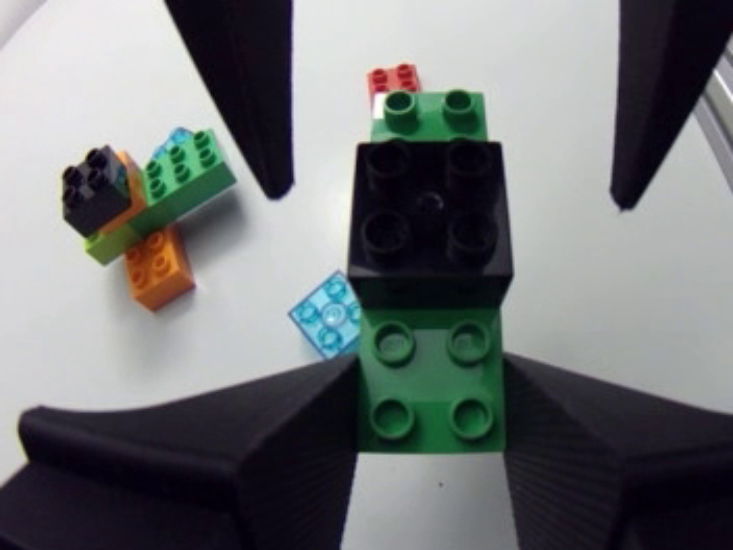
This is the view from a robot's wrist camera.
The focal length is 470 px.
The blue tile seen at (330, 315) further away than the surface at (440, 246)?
yes
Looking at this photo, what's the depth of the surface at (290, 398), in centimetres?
The camera is 7.1 centimetres from the surface at (290, 398).
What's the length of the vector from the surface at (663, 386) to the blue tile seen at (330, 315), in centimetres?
It comes to 15.0 centimetres.
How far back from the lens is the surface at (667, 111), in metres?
0.070 metres.
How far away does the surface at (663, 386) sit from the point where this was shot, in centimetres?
Its depth is about 17.4 centimetres.
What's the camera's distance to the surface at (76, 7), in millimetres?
Depth: 520 millimetres.
